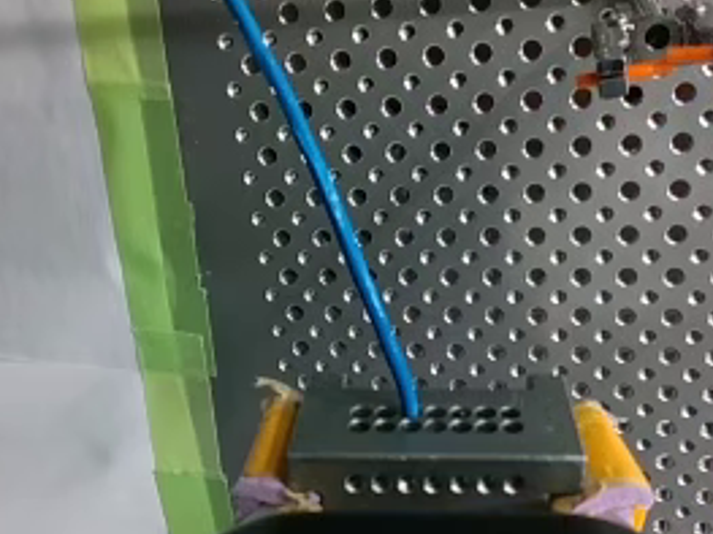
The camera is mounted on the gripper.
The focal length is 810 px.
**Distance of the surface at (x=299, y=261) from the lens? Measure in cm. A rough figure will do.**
40 cm

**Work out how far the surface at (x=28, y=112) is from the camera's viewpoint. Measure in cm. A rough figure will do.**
41 cm

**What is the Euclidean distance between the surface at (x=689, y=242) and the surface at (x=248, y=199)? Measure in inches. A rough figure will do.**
8 in

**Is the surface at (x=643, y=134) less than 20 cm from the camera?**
no

